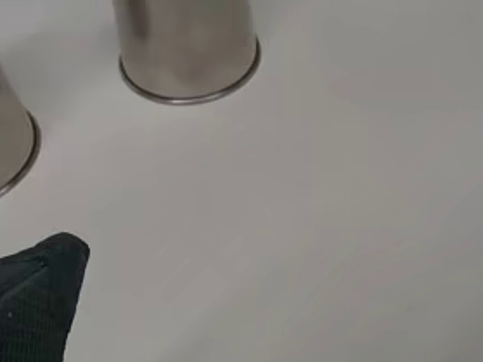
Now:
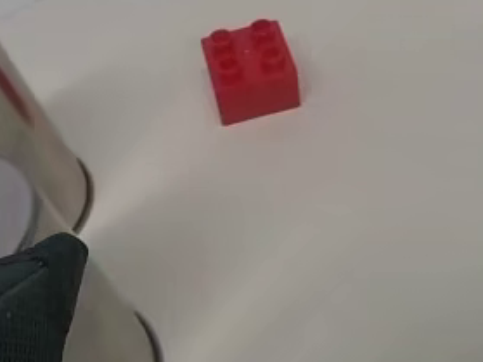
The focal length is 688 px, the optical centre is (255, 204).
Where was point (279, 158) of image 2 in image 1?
[213, 102]
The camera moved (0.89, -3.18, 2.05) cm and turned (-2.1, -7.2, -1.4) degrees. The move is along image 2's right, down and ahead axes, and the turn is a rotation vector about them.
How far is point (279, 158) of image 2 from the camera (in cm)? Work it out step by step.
In image 1: (213, 102)
Lens distortion: small
Corrected for the turn = (213, 102) rotated by (2.1, 7.2, 1.4) degrees = (302, 76)
Disparity in y = 76 - 158 = -82 px
Pixels from centre = 76 - 204 = -128 px
Depth = (focal length · move down - pixels from centre · move ahead) / disparity = (688 · (-3.18) - (-128) · 2.05) / (-82) = (-2187.84 - (-262.4)) / (-82) = -1925.44 / (-82) = 23.5 cm
